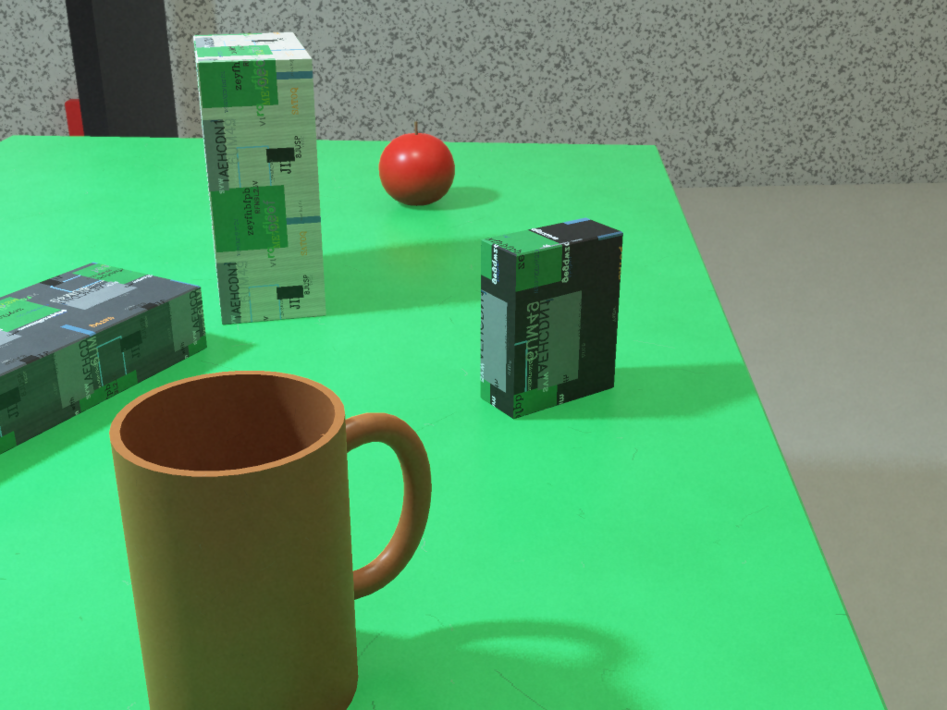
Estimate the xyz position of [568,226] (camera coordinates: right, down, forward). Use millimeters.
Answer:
(48, -65, 560)

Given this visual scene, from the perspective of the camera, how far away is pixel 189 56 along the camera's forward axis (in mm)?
3152

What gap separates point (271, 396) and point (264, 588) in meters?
0.071

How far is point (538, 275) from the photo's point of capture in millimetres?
530

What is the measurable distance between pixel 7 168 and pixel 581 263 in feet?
2.216

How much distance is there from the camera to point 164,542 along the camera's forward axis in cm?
31.5

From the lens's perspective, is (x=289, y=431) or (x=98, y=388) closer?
(x=289, y=431)

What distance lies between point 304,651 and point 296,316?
0.361 m

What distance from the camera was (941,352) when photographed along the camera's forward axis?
7.456 ft

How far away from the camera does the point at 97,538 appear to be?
0.456 meters

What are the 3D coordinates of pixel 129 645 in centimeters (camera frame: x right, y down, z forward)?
(-12.2, 10.3, 39.3)

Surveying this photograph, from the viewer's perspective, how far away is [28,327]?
56.2 centimetres

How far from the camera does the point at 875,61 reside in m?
3.318

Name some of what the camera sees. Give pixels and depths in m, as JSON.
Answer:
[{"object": "box", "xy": [262, 175], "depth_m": 0.636}]

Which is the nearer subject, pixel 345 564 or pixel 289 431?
pixel 345 564

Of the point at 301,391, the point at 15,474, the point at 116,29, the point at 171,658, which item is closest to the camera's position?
the point at 171,658

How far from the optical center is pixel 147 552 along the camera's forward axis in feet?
1.052

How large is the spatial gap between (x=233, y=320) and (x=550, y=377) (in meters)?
0.215
